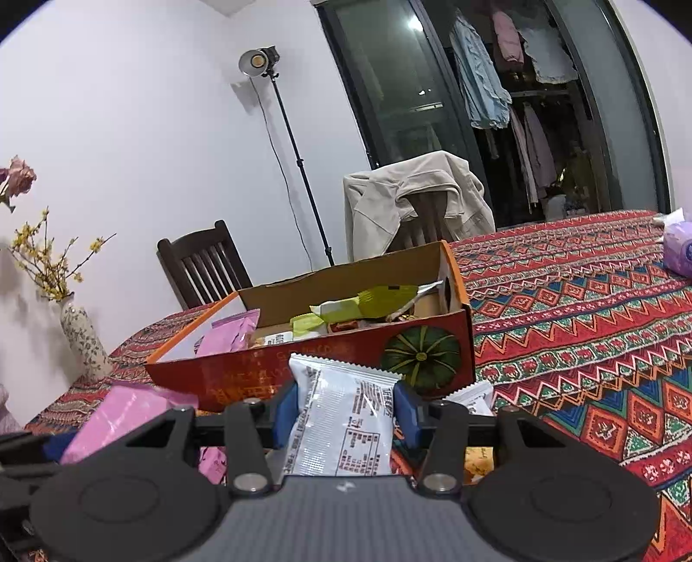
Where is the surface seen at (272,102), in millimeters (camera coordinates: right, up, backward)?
(-453, 1280, -1619)

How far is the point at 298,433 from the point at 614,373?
0.750ft

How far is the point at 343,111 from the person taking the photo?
170.2 cm

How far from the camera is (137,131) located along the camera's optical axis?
83.1 cm

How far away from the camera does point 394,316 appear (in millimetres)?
276

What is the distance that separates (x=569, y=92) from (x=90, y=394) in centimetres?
443.4

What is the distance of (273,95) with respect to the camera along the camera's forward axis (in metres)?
1.61

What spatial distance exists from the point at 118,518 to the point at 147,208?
1.12m

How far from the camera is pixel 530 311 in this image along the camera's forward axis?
30.7 centimetres

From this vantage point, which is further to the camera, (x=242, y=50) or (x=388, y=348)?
(x=242, y=50)

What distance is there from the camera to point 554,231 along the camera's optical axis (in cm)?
53.9

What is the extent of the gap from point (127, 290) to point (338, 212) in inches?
53.91

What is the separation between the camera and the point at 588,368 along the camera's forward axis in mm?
197

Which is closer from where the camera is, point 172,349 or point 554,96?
point 172,349

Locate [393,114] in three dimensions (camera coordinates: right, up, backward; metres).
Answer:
(0.297, 1.274, -1.774)

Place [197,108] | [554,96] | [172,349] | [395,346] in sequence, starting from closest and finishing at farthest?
[395,346]
[172,349]
[197,108]
[554,96]

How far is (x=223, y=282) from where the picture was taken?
119.2cm
